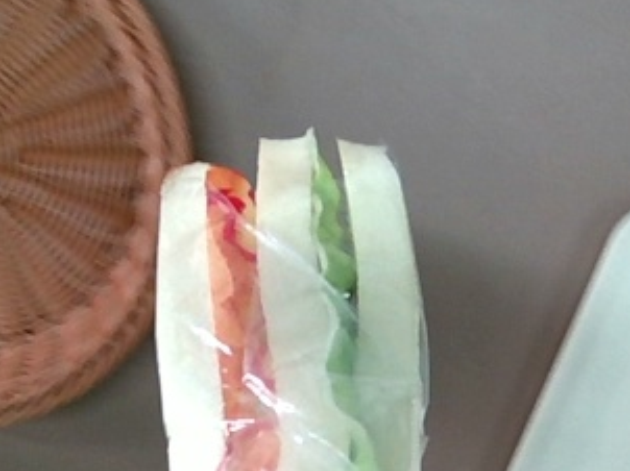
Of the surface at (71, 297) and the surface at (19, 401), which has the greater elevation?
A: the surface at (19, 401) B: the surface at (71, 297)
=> A: the surface at (19, 401)
